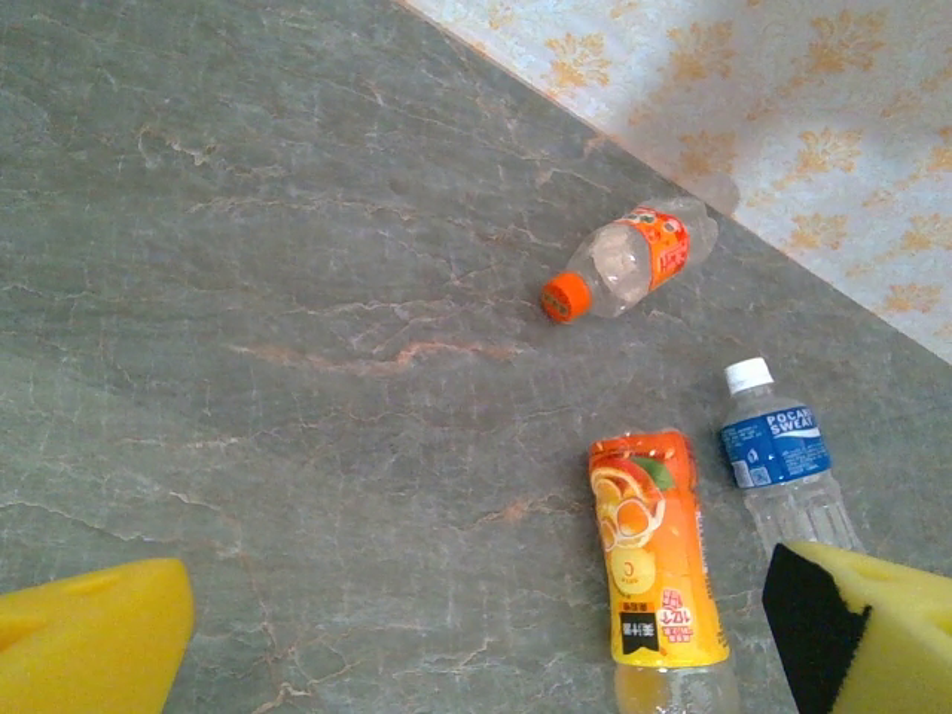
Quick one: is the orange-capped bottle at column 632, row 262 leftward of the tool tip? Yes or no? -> No
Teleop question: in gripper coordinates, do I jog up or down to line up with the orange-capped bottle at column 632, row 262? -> Down
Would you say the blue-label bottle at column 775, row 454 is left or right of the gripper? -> Right
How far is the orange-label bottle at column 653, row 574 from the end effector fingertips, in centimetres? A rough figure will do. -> 26 cm
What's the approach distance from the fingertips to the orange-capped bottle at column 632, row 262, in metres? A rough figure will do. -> 0.32 m
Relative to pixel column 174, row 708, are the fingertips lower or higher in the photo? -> Higher
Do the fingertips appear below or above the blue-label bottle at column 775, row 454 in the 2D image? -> Below
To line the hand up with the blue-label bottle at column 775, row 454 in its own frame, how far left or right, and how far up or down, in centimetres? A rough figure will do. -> Right by 20 cm / down by 16 cm
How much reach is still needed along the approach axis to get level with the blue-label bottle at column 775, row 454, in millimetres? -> 263 mm
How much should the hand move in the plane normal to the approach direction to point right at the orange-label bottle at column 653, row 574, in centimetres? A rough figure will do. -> Right by 10 cm / down by 17 cm
